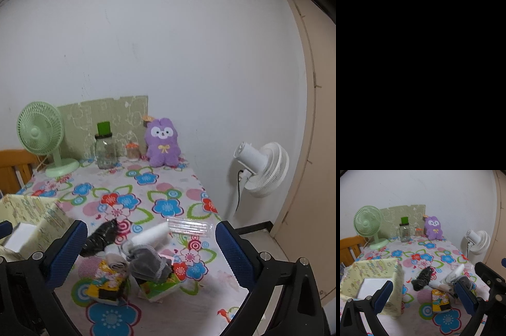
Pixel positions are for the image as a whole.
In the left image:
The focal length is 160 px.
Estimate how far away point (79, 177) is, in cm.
57.7
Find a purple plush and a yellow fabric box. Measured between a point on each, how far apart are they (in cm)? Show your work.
Purple plush: pixel (162, 142), depth ≈ 61.5 cm
Yellow fabric box: pixel (30, 214), depth ≈ 29.7 cm
Difference across the image ≈ 40.9 cm
Depth difference = 61.5 − 29.7 = 31.8 cm
Total distance = √(difference across the image² + depth difference²) = √(40.9² + 31.8²) = 51.8 cm
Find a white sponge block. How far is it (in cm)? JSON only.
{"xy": [152, 235], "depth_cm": 22.6}
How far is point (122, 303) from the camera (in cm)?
18.8
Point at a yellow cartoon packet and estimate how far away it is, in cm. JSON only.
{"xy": [105, 284], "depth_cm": 19.9}
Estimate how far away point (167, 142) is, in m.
0.618
